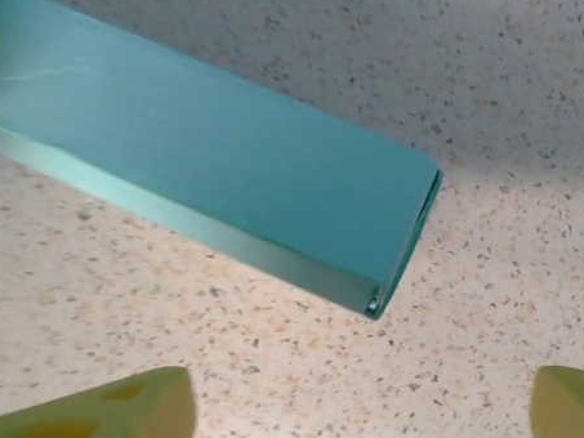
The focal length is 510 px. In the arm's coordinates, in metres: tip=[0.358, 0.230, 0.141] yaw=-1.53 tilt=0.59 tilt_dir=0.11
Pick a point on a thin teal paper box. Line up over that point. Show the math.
Thin teal paper box: at (311, 199)
Going straight down, the gripper lands at: (375, 321)
Error right in the image ≈ -0.013 m
Error up in the image ≈ 0.041 m
Image right, in the arm's axes = (cos(yaw), sin(yaw)) = (cos(-1.53), sin(-1.53)) = (0.041, -0.999)
Image up, in the arm's axes = (-sin(yaw), cos(yaw)) = (0.999, 0.041)
Move = error right × image right + error up × image up = -0.013 × (0.041, -0.999) + 0.041 × (0.999, 0.041) = (0.040, 0.015) m
Target = tip + move = (0.358, 0.230) + (0.040, 0.015) = (0.398, 0.245) m
Length of the move = √(0.040² + 0.015²) = 0.043 m
Lined up before moving (within 0.02 m)? 0.043 ≥ 0.02, so no
